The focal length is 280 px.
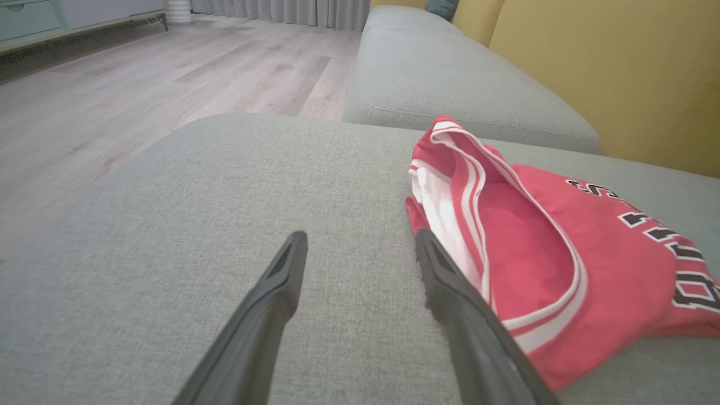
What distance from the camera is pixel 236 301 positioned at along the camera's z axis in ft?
0.549

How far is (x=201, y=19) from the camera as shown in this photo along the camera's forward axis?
9.463 feet

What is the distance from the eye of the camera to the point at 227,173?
0.867ft

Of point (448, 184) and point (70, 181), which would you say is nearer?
point (448, 184)

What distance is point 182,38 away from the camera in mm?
2178

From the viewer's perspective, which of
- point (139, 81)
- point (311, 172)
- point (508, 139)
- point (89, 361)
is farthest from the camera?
point (139, 81)

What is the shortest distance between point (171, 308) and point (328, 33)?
3.378 m

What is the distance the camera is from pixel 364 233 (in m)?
0.213

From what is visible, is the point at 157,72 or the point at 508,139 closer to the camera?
the point at 508,139

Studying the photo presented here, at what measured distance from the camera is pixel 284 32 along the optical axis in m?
2.715

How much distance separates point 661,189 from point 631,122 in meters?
0.356

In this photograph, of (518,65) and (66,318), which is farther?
(518,65)

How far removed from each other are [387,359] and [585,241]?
0.148m

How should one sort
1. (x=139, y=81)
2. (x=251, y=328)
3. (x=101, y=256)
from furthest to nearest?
(x=139, y=81) → (x=101, y=256) → (x=251, y=328)

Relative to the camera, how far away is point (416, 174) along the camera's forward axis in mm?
213

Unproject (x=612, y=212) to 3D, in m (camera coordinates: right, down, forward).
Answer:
(0.182, 0.000, 0.189)

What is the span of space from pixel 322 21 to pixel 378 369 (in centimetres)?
379.6

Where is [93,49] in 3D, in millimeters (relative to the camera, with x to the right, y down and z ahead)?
(-1799, -1115, 1772)

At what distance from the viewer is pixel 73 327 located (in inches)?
5.91

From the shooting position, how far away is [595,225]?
0.596 feet

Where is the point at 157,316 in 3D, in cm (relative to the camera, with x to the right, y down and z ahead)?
(-11.7, 6.1, 15.8)

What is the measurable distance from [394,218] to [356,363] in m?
0.116

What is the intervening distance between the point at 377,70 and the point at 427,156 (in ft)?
1.833
